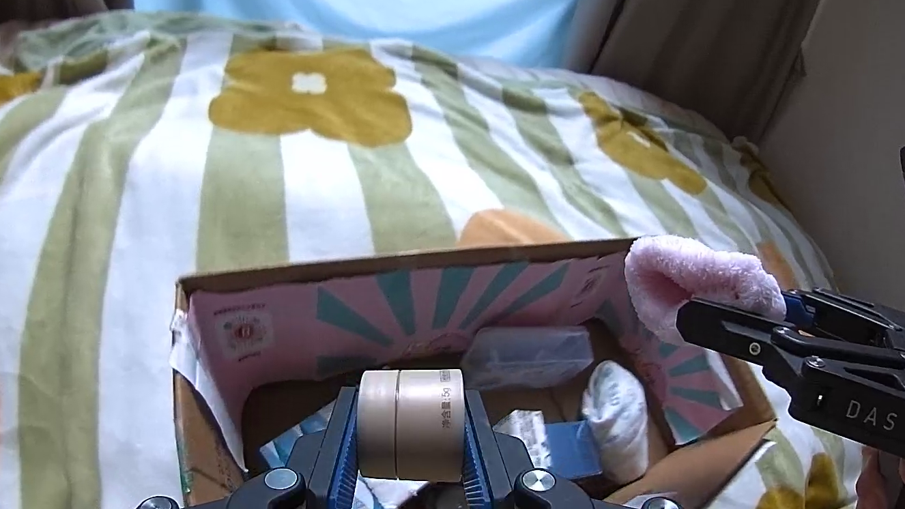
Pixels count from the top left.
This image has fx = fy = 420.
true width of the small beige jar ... 1.1 inches
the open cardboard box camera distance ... 7.2 inches
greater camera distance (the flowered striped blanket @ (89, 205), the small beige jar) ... the flowered striped blanket
